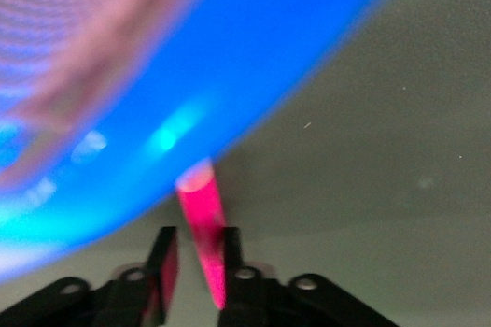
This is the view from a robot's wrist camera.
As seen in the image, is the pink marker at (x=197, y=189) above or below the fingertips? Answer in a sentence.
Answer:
In the image, the pink marker at (x=197, y=189) is above the fingertips.
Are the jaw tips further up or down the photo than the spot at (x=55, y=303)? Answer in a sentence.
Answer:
The jaw tips are further up in the photo.
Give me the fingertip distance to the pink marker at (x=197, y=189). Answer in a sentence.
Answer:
The separation between the fingertips and the pink marker at (x=197, y=189) measures 5 centimetres.
